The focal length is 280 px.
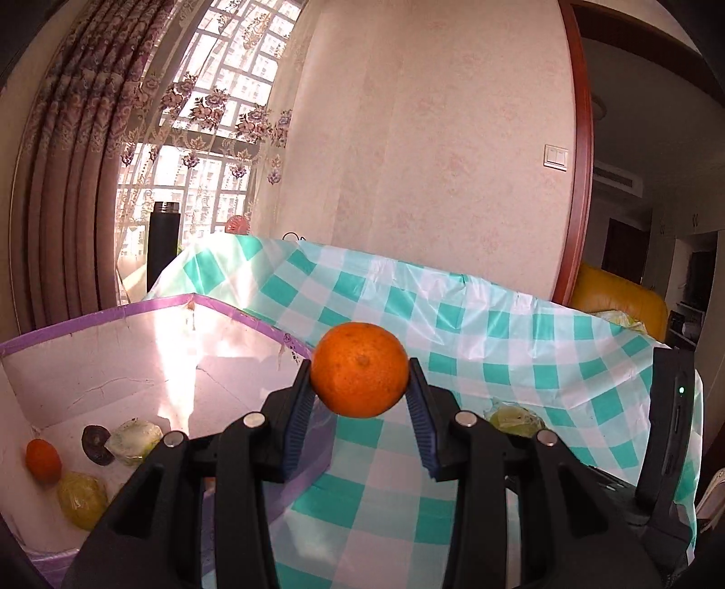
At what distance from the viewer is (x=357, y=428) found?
1.048ft

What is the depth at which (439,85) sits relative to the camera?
0.903 m

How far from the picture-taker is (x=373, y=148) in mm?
1033

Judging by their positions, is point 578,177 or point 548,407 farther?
point 578,177

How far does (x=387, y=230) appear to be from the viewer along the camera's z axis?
1.148 metres

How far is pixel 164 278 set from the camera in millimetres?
311

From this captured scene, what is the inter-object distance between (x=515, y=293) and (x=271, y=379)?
1.699 ft

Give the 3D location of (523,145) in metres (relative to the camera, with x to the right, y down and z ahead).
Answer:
(0.588, -0.555, 0.780)

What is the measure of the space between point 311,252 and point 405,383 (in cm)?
54.4

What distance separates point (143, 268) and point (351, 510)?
89.3 centimetres

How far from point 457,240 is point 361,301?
58.0 centimetres

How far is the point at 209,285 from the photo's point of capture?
36.8 cm

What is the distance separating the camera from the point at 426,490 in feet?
0.766

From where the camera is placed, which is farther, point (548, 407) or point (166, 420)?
point (548, 407)

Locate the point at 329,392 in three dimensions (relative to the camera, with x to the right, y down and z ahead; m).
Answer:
(-0.012, 0.035, 0.099)

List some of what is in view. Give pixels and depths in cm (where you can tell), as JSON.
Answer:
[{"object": "small orange fruit", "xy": [42, 459]}, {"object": "green-and-white checked tablecloth", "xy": [520, 344], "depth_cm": 51.9}, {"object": "open purple box", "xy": [150, 312], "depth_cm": 27.2}, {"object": "pale green wrapped fruit", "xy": [134, 442]}, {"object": "yellow wrapped fruit", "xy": [82, 498]}]

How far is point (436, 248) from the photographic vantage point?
1.039 m
